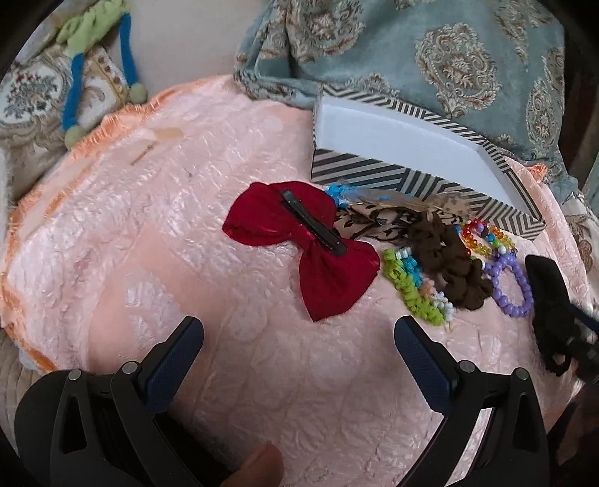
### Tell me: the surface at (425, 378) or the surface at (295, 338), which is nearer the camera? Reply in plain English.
That's the surface at (425, 378).

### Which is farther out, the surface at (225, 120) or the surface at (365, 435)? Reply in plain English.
The surface at (225, 120) lies farther out.

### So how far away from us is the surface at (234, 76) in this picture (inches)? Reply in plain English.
Depth: 13.6 inches.

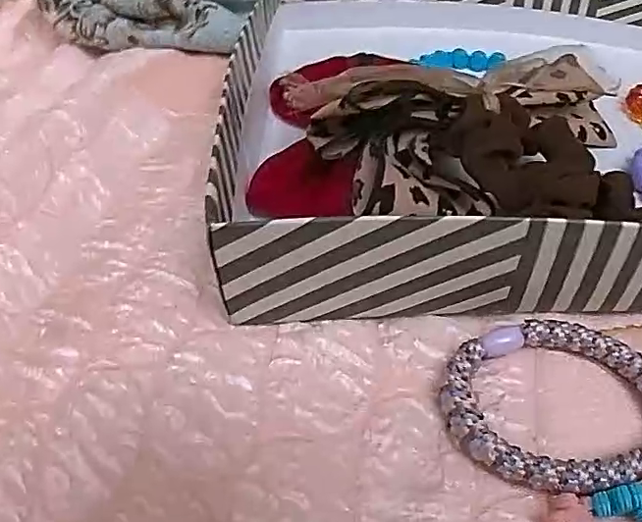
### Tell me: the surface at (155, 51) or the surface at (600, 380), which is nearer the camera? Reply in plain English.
That's the surface at (600, 380).

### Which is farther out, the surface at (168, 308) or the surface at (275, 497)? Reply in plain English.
The surface at (168, 308) lies farther out.

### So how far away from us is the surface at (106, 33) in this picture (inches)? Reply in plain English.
Depth: 14.3 inches.

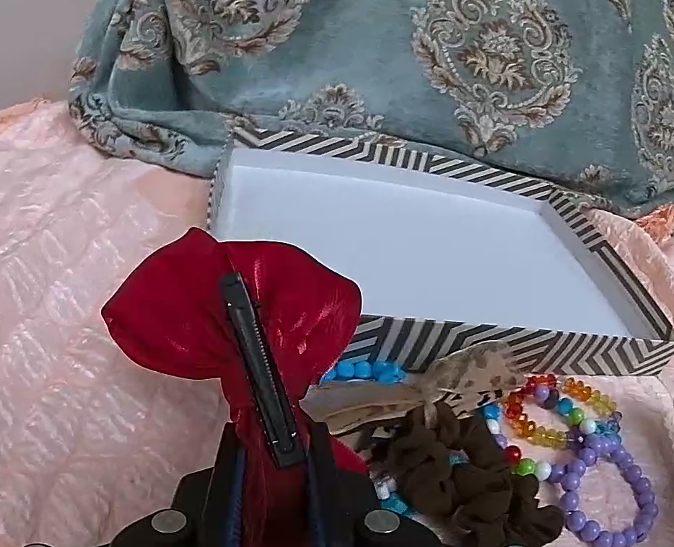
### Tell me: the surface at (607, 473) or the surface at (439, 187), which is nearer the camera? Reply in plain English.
That's the surface at (607, 473).

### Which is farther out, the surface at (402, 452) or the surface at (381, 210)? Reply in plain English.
The surface at (381, 210) lies farther out.

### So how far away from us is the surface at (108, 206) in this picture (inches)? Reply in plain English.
Depth: 10.6 inches.

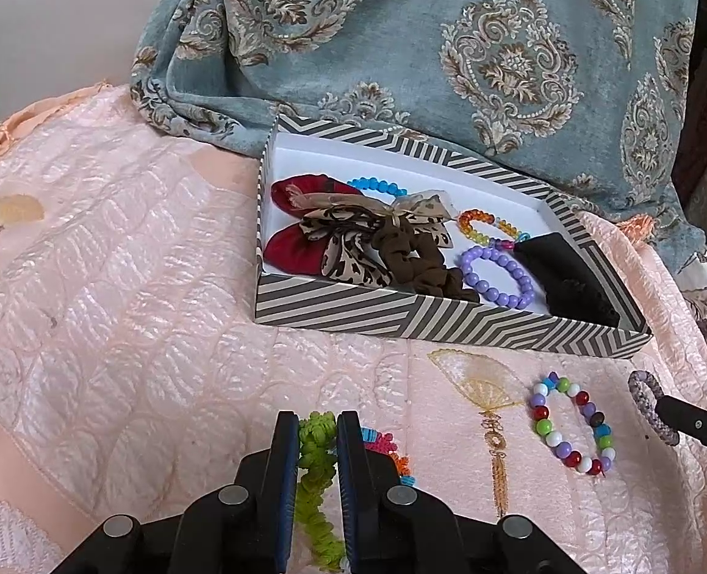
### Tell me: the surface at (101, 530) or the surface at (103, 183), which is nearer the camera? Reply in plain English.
That's the surface at (101, 530).

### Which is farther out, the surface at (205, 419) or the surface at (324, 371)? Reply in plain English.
The surface at (324, 371) lies farther out.

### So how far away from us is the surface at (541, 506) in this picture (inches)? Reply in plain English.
Depth: 5.8 inches.

